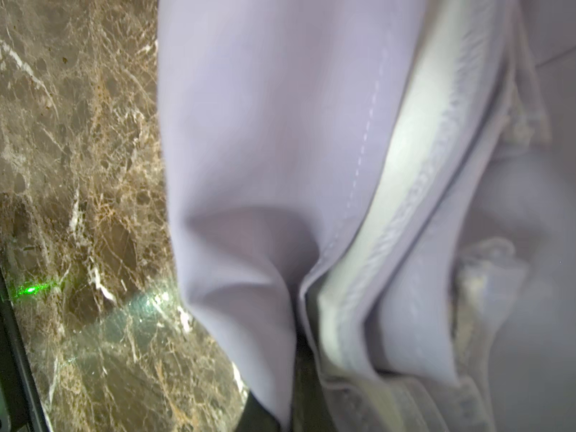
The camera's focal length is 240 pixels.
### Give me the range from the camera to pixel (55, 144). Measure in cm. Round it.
The camera is separated from pixel (55, 144) by 17 centimetres.

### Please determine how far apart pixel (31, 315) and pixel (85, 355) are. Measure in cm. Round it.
A straight line from pixel (31, 315) to pixel (85, 355) would be 7 centimetres long.

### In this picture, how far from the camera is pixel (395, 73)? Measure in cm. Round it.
In camera coordinates, pixel (395, 73) has a depth of 6 centimetres.

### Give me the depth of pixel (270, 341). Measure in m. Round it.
Pixel (270, 341) is at a depth of 0.08 metres.

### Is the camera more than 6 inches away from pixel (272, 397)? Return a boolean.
False

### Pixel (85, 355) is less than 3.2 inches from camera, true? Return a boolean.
False

